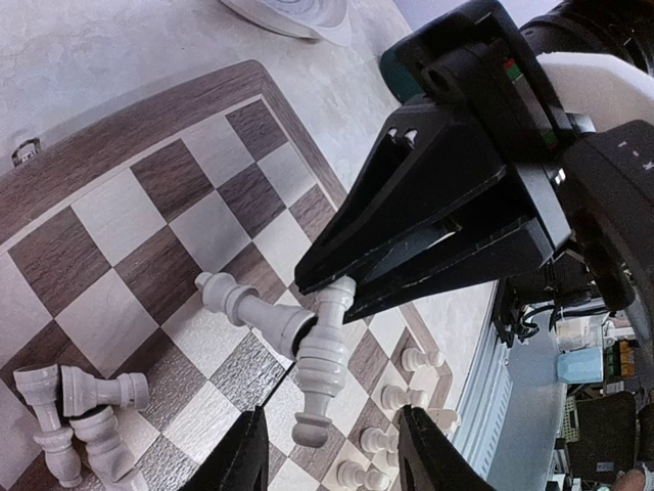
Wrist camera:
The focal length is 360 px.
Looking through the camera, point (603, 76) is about 6.1 cm away.
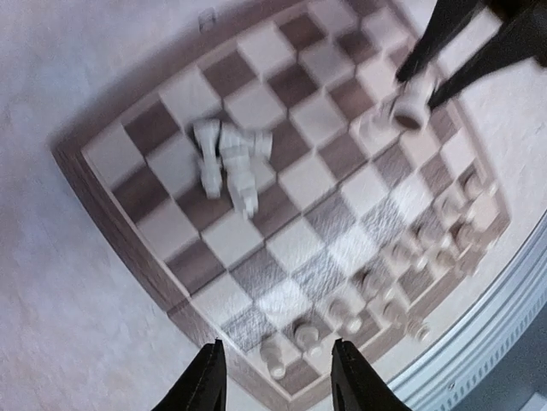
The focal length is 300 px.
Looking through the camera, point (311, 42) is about 19.3 cm away.
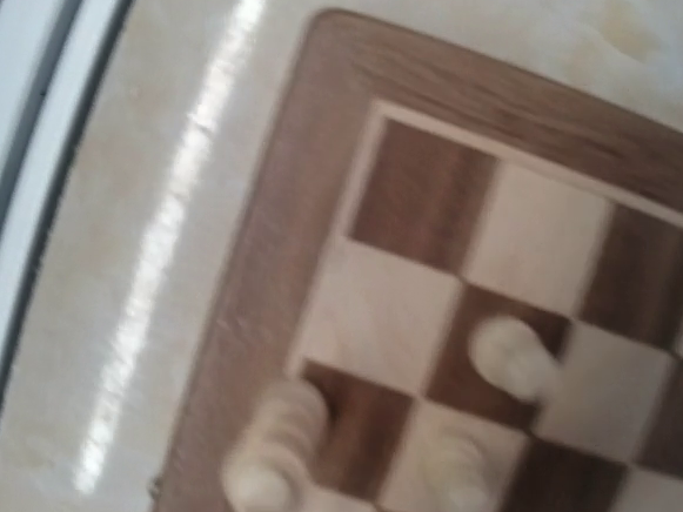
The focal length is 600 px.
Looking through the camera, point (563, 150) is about 14.0 cm away.
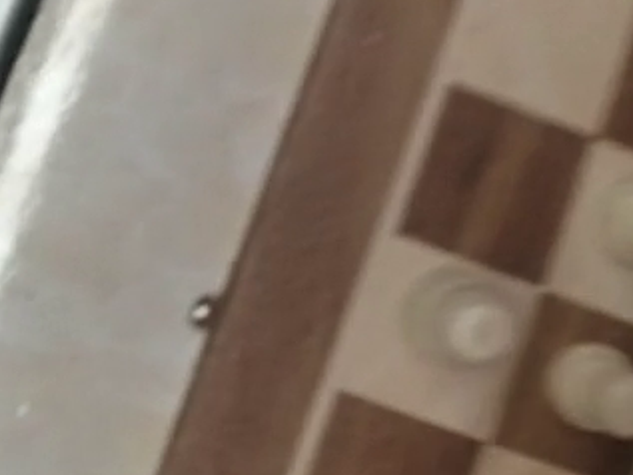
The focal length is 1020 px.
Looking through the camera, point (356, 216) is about 18.8 cm away.
